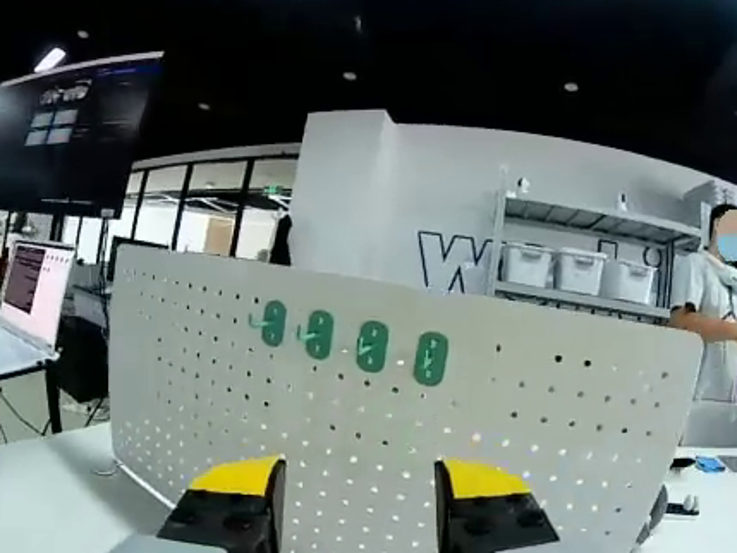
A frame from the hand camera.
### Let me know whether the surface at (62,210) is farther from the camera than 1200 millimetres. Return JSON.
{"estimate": false}

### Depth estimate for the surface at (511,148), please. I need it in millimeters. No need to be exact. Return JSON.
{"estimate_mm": 2651}

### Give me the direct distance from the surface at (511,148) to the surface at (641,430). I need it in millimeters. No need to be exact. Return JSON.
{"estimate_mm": 2847}

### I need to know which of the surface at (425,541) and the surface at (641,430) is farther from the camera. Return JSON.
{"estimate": "surface at (425,541)"}

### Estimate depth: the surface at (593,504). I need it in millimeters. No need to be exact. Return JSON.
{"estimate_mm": 227}

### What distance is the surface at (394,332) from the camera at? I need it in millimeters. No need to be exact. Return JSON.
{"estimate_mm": 303}

